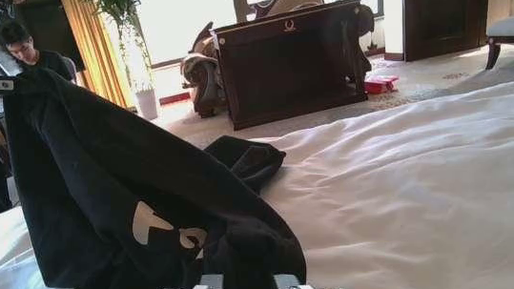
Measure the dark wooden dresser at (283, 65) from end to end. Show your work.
Real size ≈ 114.0 cm
Endpoints: (223, 79), (360, 48)
Size in pixels = sqrt((360 - 223)^2 + (79 - 48)^2) = 140 px
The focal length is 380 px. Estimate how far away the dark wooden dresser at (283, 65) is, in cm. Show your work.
Depth = focal length * real size / size in pixels = 380 * 114.0 / 140 = 309.4 cm
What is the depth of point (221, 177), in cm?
36.7
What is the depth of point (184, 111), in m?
4.232
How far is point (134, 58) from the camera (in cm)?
435.2
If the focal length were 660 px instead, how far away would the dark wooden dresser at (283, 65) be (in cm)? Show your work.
Depth = focal length * real size / size in pixels = 660 * 114.0 / 140 = 537.4 cm
